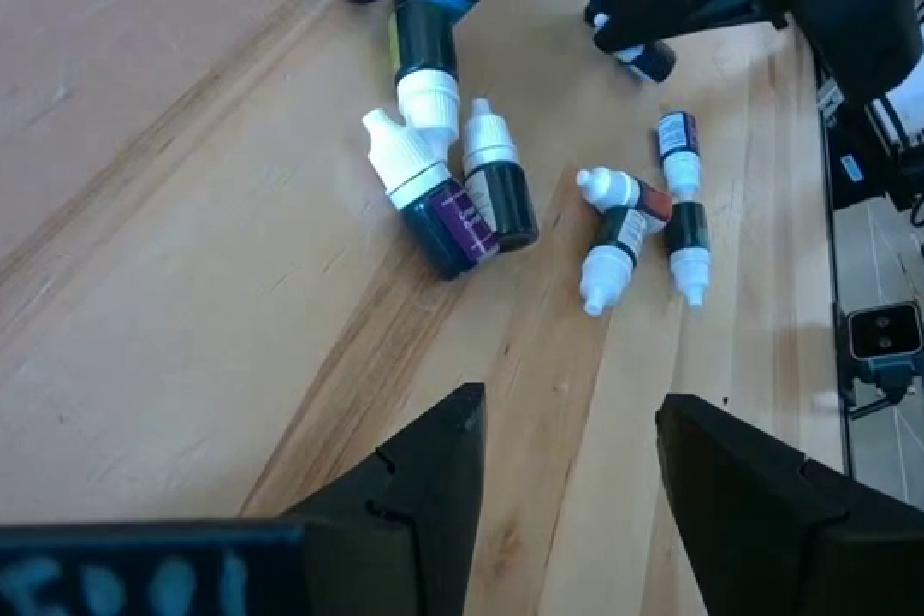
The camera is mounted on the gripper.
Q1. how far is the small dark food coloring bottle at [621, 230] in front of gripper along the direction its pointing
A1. 6.6 centimetres.

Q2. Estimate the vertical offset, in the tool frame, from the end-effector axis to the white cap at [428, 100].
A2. 5.8 centimetres up.

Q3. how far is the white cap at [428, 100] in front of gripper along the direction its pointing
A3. 3.8 centimetres.

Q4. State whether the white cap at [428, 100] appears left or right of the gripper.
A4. Left.

